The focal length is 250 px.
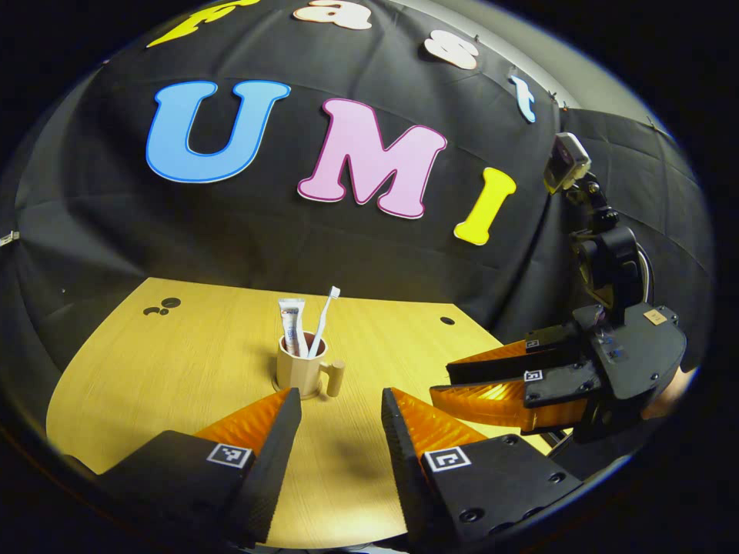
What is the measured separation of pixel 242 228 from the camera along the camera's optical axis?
1.835ft

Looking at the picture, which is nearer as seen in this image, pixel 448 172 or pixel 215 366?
pixel 215 366

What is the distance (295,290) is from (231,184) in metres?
0.40

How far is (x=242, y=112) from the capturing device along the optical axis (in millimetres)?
384

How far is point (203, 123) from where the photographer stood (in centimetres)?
35.7

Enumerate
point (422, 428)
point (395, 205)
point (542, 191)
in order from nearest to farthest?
1. point (422, 428)
2. point (395, 205)
3. point (542, 191)

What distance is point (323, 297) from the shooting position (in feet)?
2.51

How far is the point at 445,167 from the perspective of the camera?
0.64 metres

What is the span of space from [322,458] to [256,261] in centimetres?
56.5

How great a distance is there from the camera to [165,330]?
382 millimetres

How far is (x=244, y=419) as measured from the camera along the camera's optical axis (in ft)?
0.30

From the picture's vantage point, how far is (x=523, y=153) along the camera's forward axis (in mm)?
669

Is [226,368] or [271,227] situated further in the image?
[271,227]

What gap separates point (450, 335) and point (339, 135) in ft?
2.33

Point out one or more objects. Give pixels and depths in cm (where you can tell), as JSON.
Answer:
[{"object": "white toothpaste tube", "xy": [292, 326], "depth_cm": 37.1}, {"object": "white toothbrush", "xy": [322, 321]}, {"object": "thin round coaster", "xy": [313, 395], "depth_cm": 37.6}, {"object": "wooden table", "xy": [178, 368], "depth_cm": 31.2}]

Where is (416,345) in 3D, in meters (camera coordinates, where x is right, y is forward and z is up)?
(0.129, 0.629, -0.204)

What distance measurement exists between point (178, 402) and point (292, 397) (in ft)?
1.02

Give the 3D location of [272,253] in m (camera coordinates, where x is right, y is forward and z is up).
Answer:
(-0.263, 0.632, 0.074)
